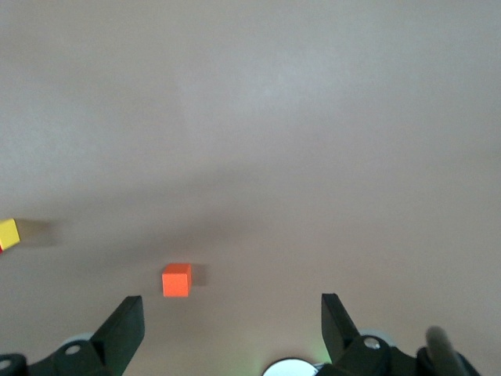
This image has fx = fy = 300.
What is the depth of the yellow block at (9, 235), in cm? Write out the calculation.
Physical span ≈ 5.5 cm
Opposite edges: (9, 218), (9, 246)
Span in pixels = 246 - 218 = 28 px
Distance = focal length · physical span / span in pixels = 300 · 5.5 / 28 = 58.9 cm
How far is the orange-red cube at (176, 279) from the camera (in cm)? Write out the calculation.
Physical span ≈ 6.6 cm
Opposite edges: (176, 263), (176, 296)
Span in pixels = 296 - 263 = 33 px
Distance = focal length · physical span / span in pixels = 300 · 6.6 / 33 = 60.0 cm
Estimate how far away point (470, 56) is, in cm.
57.3
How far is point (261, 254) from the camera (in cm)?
64.8
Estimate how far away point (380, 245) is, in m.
0.651
